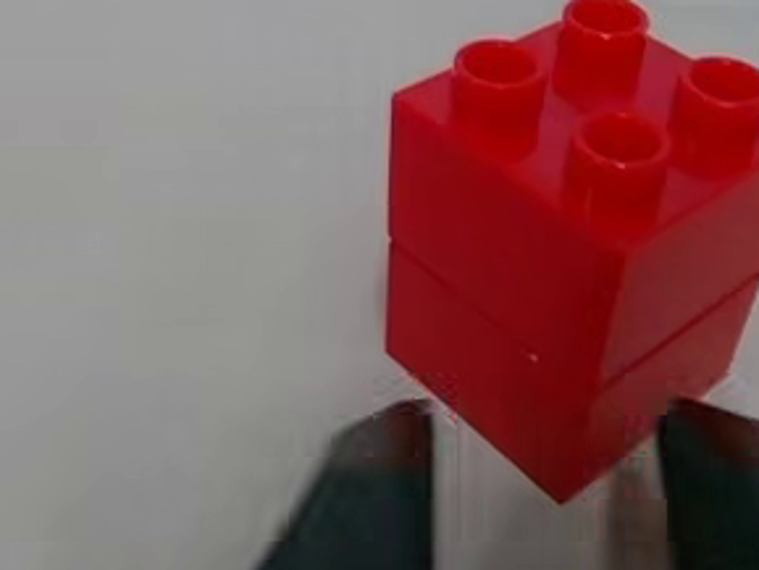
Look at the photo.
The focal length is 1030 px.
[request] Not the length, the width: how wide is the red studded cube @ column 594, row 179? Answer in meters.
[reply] ~0.041 m
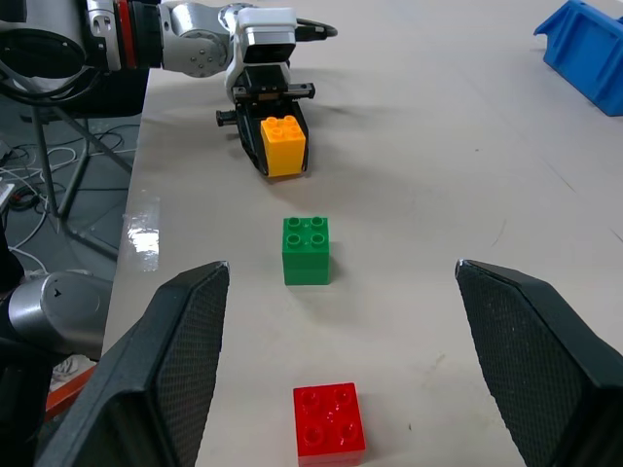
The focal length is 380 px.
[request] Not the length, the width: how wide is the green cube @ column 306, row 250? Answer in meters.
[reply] ~0.027 m
